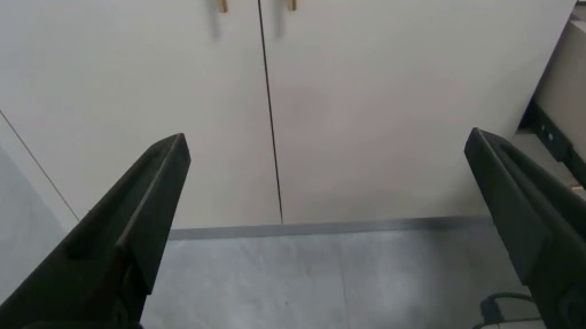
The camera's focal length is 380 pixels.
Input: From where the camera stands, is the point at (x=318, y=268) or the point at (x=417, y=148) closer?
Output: point at (x=417, y=148)
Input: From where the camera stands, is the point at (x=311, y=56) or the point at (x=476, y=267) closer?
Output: point at (x=311, y=56)
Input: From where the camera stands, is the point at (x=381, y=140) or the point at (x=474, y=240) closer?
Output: point at (x=381, y=140)
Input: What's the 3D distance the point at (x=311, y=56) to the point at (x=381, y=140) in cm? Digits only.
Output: 20.5
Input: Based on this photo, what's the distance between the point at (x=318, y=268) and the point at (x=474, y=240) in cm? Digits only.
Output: 38.9
